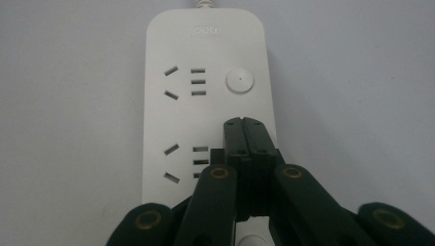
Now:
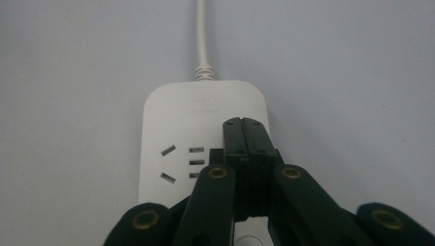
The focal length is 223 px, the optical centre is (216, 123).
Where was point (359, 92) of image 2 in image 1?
[355, 32]
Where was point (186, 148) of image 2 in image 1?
[188, 68]
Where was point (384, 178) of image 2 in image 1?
[371, 111]
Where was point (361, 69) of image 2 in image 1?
[359, 9]
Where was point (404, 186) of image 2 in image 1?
[389, 117]
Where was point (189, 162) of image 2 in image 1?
[191, 81]
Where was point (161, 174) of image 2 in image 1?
[165, 92]
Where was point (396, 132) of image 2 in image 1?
[386, 70]
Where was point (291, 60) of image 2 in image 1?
[291, 0]
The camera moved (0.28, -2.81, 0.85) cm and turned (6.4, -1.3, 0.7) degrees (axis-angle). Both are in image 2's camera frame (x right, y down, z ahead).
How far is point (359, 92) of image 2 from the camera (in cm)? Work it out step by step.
Match in image 1: (355, 32)
Lens distortion: small
Corrected for the turn = (355, 32) rotated by (-6.4, 1.3, -0.7) degrees = (356, 57)
Disparity in y = 57 − 92 = -35 px
Pixels from centre = 57 − 123 = -66 px
Depth = (focal length × move down − pixels from centre × move ahead) ÷ disparity = (223 × (-2.81) − (-66) × 0.85) ÷ (-35) = (-626.63 − (-56.1)) ÷ (-35) = -570.53 ÷ (-35) = 16.3 cm
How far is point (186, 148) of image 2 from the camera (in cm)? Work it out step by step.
Match in image 1: (188, 68)
Lens distortion: small
Corrected for the turn = (188, 68) rotated by (-6.4, 1.3, -0.7) degrees = (193, 94)
Disparity in y = 94 − 148 = -54 px
Pixels from centre = 94 − 123 = -29 px
Depth = (focal length × move down − pixels from centre × move ahead) ÷ disparity = (223 × (-2.81) − (-29) × 0.85) ÷ (-54) = (-626.63 − (-24.65)) ÷ (-54) = -601.98 ÷ (-54) = 11.1 cm
